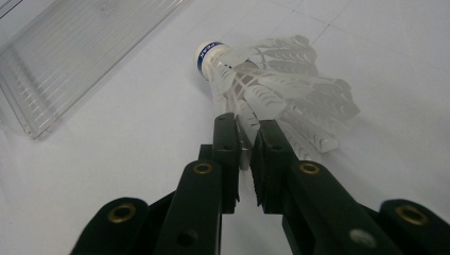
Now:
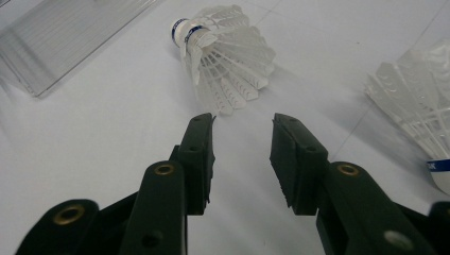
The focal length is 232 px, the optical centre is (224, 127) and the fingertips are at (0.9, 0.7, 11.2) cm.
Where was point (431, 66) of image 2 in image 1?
out of view
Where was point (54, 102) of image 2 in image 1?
[55, 145]
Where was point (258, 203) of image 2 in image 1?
out of view
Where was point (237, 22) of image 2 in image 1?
[295, 55]
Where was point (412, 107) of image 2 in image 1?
out of view
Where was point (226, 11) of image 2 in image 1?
[282, 41]
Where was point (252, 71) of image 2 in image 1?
[314, 126]
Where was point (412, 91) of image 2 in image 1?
out of view
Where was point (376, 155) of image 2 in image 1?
out of view
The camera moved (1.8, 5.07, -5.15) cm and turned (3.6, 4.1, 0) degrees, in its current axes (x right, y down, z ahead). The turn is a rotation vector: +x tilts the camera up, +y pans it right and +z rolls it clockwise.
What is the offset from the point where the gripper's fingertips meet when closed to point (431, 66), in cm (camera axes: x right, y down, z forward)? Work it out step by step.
Same point in image 1: out of view, so can't triangulate
Depth by eye ≈ 11.2 cm
Right of the camera = (x − centre x) × depth / focal length = (431 − 224) × 11.2 / 232 = 10.0 cm
Down from the camera = (y − centre y) × depth / focal length = (66 − 127) × 11.2 / 232 = -2.9 cm
Offset = (right, down, depth) − fingertips = (10.0, -2.9, 11.2) − (0.9, 0.7, 11.2) = (9.1, -3.6, 0.0) cm
Would the fingertips close on that exact spot? no
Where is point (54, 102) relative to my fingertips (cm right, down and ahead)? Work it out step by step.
Same point in image 1: (55, 145)
Lens distortion: small
Without the rotation = (55, 145) rotated by (-3.6, -4.1, 0) degrees = (27, 161)
Disparity in y = 161 − 102 = 59 px
Pixels from centre = 161 − 127 = 34 px
Depth = (focal length × move down − pixels from centre × move ahead) / disparity = (232 × 5.07 − 34 × (-5.15)) / 59 = (1176.24 − (-175.1)) / 59 = 1351.34 / 59 = 22.9 cm
Right of the camera ≈ -17.0 cm
Down from the camera ≈ -2.5 cm
Offset = (right, down, depth) − fingertips = (-17.0, -2.5, 22.9) − (0.9, 0.7, 11.2) = (-17.9, -3.2, 11.7) cm
Would the fingertips close on that exact spot? no
